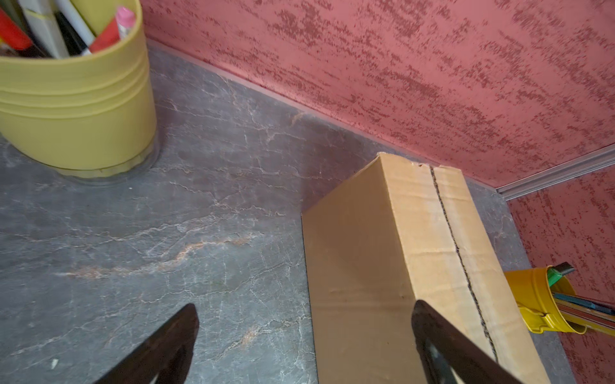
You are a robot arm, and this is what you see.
Quick one, camera's view: which side of the pink lid is closer to the gripper, right or left?
right
To get the pink lid farther from the gripper, should someone slide it right or left in the camera image?
left
